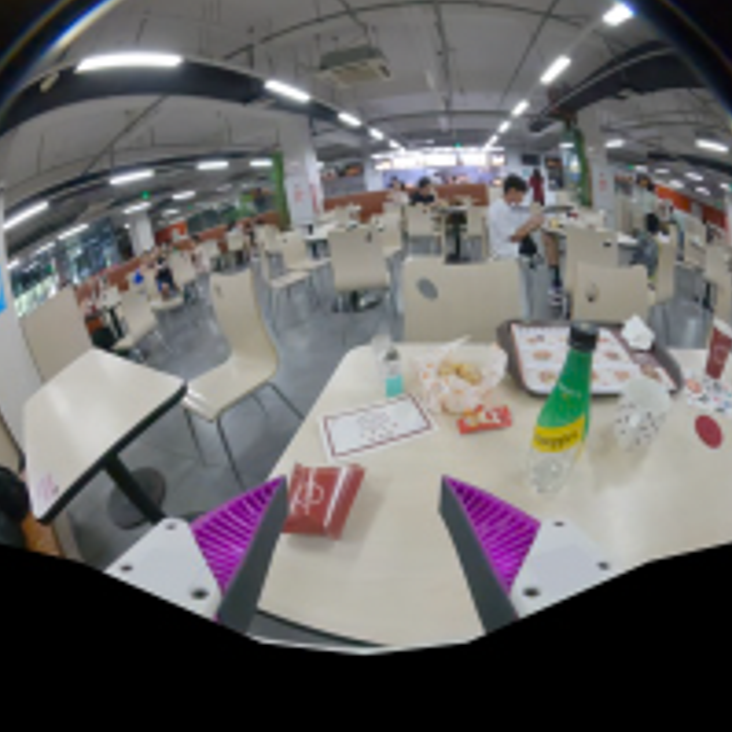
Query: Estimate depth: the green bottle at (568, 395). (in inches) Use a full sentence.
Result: The camera is separated from the green bottle at (568, 395) by 10.7 inches.
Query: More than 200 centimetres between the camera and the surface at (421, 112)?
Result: yes
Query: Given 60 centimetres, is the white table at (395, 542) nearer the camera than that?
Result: yes
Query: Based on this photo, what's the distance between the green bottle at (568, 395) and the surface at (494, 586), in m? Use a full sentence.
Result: The distance of the green bottle at (568, 395) from the surface at (494, 586) is about 0.263 metres.
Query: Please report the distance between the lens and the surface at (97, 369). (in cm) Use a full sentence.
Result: The surface at (97, 369) is at a depth of 96.3 centimetres.
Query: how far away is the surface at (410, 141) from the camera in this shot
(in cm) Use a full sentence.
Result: From the lens, the surface at (410, 141) is about 640.0 centimetres away.
